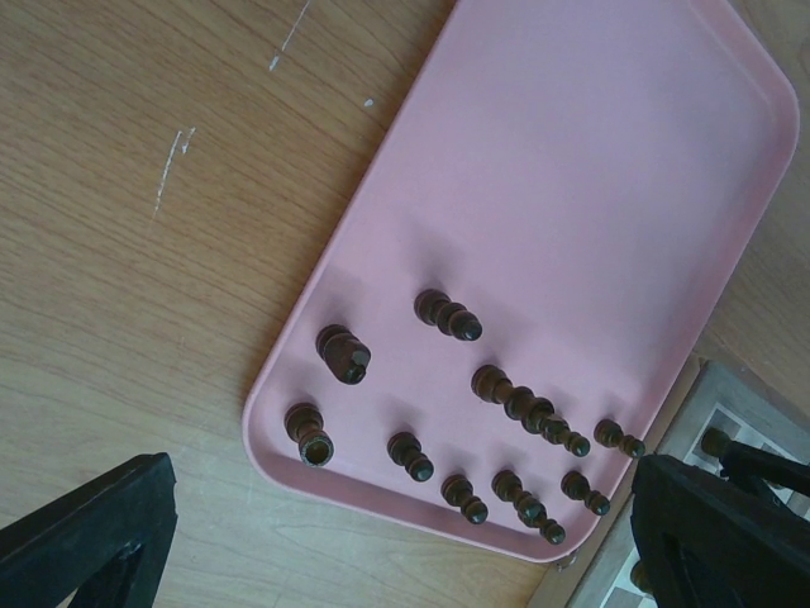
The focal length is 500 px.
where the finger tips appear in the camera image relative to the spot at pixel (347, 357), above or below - Below
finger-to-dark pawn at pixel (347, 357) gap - 9.8 centimeters
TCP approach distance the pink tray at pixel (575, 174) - 18.2 centimeters
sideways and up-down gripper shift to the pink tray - Right by 8.6 centimeters / up by 2.7 centimeters
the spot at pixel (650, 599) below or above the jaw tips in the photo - Below
